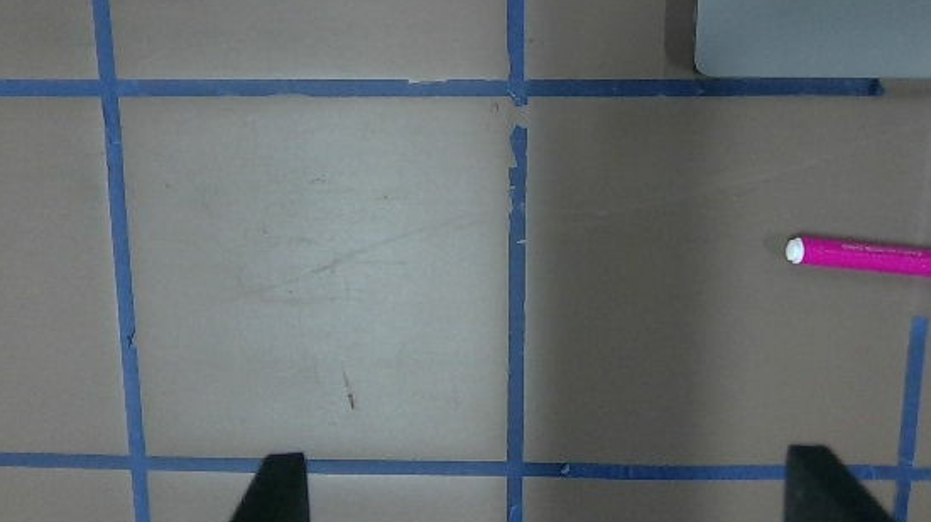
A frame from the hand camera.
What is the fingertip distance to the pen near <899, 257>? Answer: About 36.9 cm.
